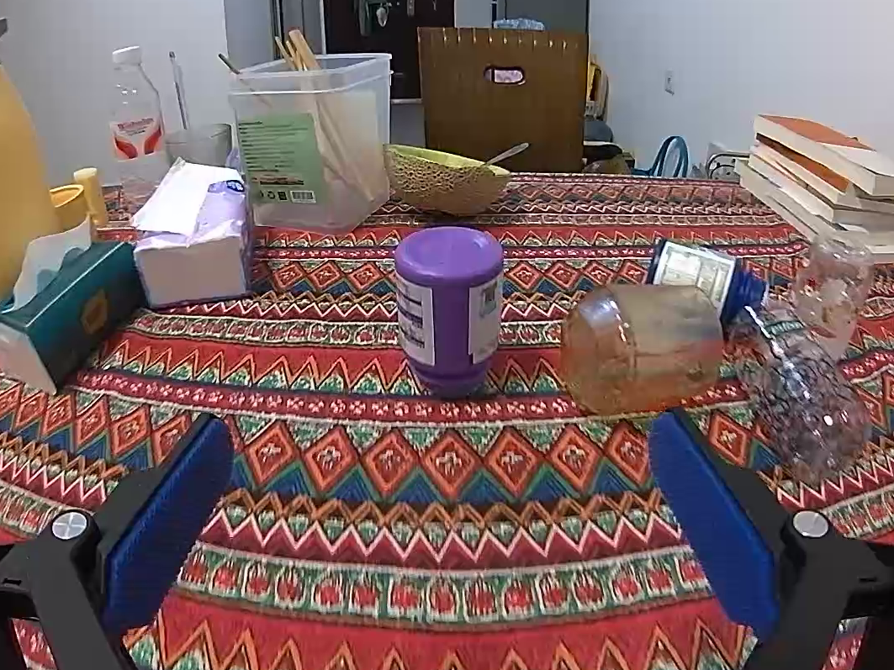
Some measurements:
### Does dragging the jug leftward take it away from the middle of the image?
Yes.

### Starting a slow downward pan at the top of the picture, which would a viewer see before the other: the purple jar or the jug?
The jug.

### Which object has less sideways clearance from the picture's right border, the jug or the purple jar?
The purple jar.

